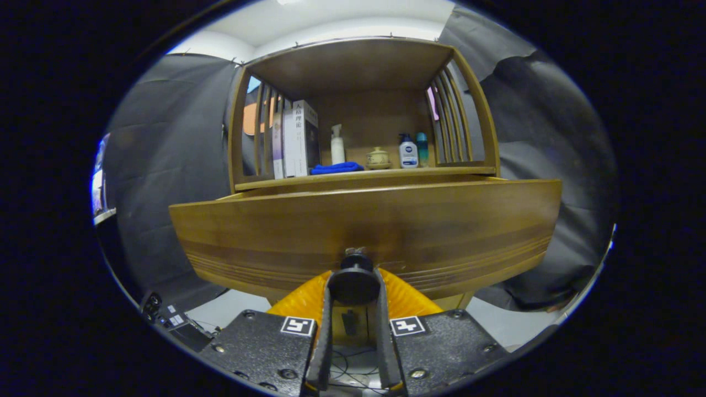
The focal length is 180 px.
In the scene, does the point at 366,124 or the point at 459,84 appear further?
the point at 459,84

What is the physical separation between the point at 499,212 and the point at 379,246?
4.75 inches

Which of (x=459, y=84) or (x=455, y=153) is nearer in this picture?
(x=455, y=153)

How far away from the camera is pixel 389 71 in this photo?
403 millimetres

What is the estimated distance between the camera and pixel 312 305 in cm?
8.4

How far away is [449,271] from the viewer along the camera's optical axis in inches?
5.58

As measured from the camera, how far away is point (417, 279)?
14.4cm

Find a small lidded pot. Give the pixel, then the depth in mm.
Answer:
[378, 158], 539 mm

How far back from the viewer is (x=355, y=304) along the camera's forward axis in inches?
4.07

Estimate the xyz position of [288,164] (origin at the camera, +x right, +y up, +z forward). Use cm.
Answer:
(-20.4, 12.3, 48.0)

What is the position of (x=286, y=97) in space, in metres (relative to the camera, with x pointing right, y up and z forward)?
(-0.275, 0.454, 0.527)

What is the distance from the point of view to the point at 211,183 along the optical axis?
85.2 centimetres

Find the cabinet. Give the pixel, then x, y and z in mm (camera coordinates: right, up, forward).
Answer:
(360, 104), at (11, 419, 579)

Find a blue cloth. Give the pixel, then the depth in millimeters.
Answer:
(336,168), 488 millimeters

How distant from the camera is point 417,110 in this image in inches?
22.08

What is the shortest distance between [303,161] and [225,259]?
38.4 centimetres

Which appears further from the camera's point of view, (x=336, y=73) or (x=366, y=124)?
(x=366, y=124)

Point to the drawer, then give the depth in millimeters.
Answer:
[363, 231], 135 millimeters

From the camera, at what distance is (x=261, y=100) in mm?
368

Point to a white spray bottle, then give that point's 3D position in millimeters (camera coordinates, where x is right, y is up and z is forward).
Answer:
(337, 145), at (-69, 217, 575)

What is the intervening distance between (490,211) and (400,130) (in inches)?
21.82

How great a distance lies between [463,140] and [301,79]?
53.0 cm
